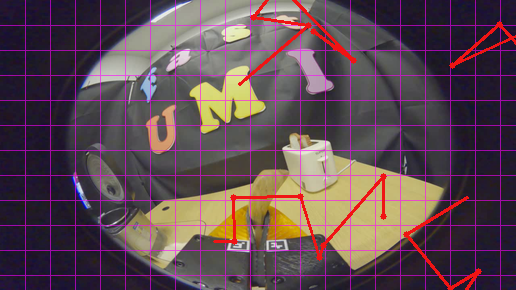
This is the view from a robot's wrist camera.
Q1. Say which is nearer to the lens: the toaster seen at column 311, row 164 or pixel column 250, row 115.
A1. The toaster seen at column 311, row 164 is nearer.

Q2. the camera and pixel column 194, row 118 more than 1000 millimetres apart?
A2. no

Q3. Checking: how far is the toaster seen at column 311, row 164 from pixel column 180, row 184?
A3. My estimate is 738 millimetres.

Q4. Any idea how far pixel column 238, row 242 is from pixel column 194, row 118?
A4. I'd say 704 millimetres.

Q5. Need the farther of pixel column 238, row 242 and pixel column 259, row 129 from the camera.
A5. I'd go with pixel column 259, row 129.

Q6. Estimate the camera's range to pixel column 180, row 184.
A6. 707 millimetres.

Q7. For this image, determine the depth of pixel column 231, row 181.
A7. I'd estimate 654 millimetres.

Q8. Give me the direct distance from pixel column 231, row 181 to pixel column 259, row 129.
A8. I'd say 322 millimetres.

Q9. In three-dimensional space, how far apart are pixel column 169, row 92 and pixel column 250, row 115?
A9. Roughly 618 millimetres in a straight line.

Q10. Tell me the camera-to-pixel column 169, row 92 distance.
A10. The depth is 634 millimetres.

